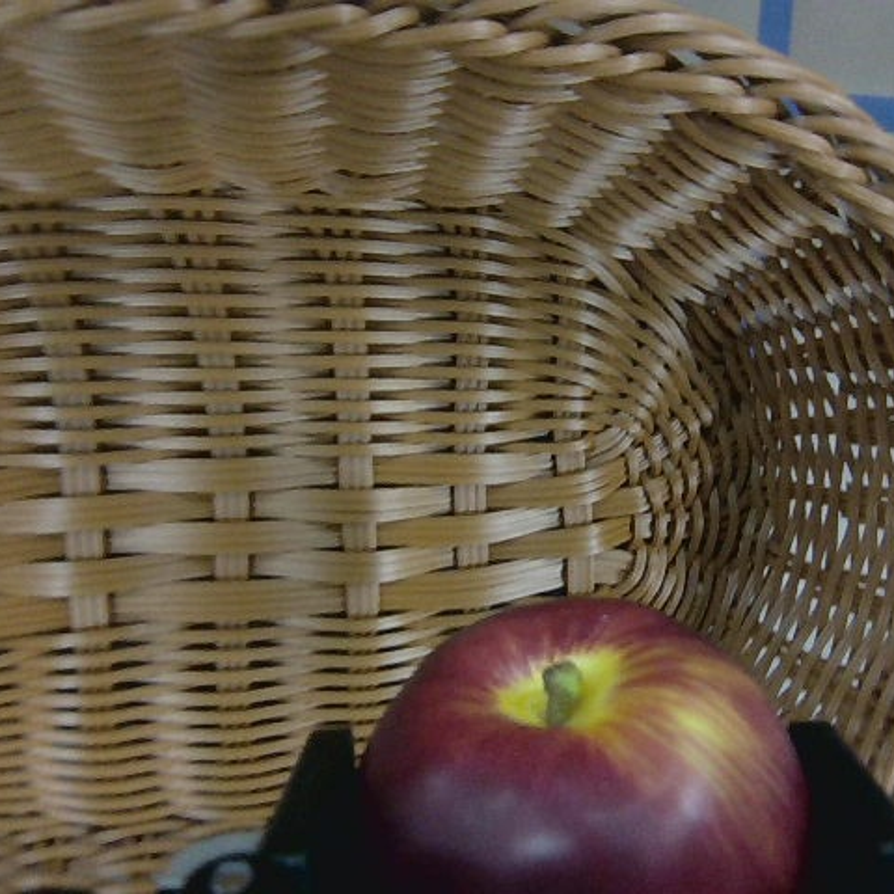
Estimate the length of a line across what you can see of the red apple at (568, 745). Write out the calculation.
True span ≈ 6.9 cm
Opposite edges: (367, 745), (790, 745)
Apparent span = 790 - 367 = 423 px
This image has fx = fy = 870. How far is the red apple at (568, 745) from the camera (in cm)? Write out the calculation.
Distance = focal length × true span / apparent span = 870 × 6.9 / 423 = 14.2 cm
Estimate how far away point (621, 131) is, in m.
0.189
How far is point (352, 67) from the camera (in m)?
0.165
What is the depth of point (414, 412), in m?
0.230
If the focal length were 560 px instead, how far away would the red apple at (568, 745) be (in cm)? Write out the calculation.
Distance = focal length × true span / apparent span = 560 × 6.9 / 423 = 9.1 cm
